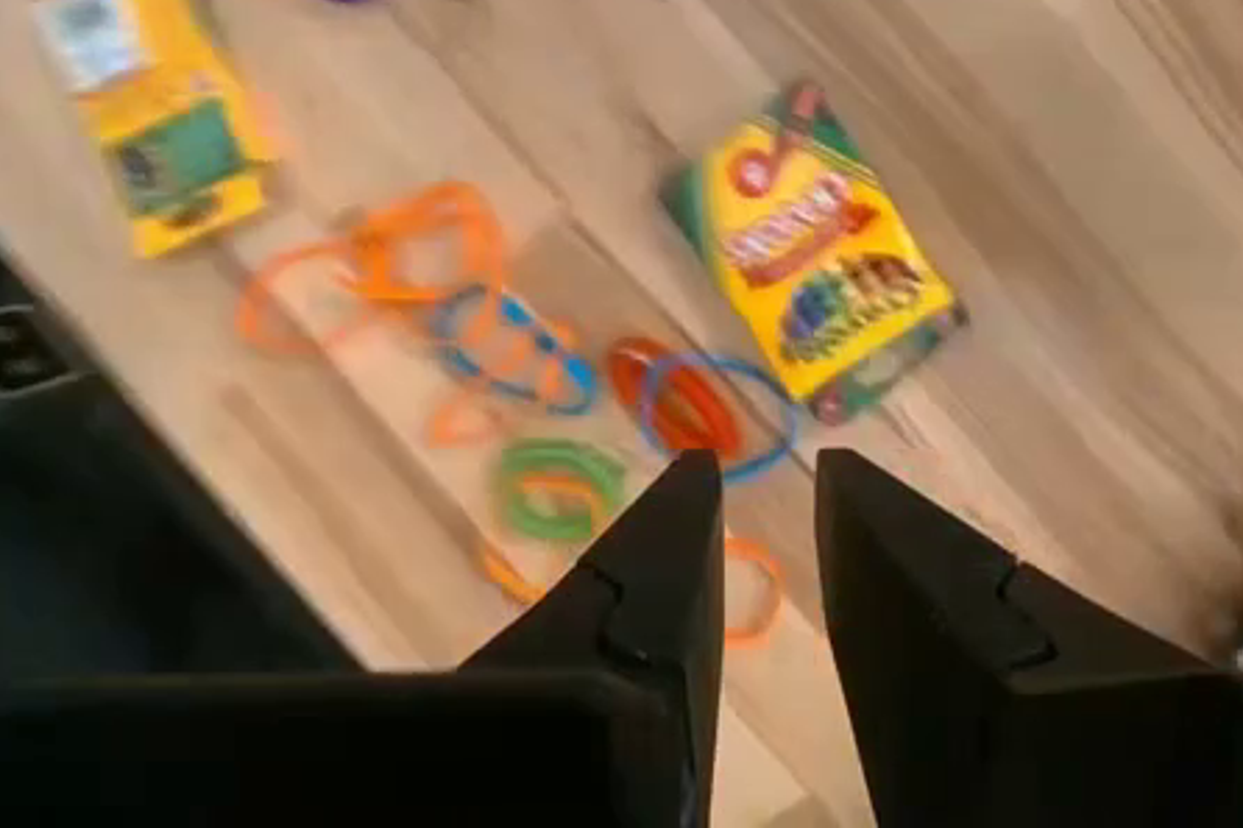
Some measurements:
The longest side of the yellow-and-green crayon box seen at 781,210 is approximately 4.3in.
